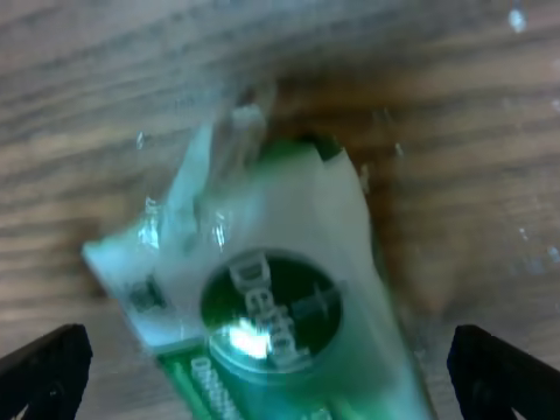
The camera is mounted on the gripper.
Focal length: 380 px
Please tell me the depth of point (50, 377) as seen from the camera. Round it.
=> 8 centimetres, roughly.
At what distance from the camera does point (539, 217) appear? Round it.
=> 10 centimetres or so.
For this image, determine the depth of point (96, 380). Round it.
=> Estimated at 12 centimetres.
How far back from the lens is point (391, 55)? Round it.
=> It's about 8 centimetres away.
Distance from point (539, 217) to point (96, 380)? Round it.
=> I get 14 centimetres.
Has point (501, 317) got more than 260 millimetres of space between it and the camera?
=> No
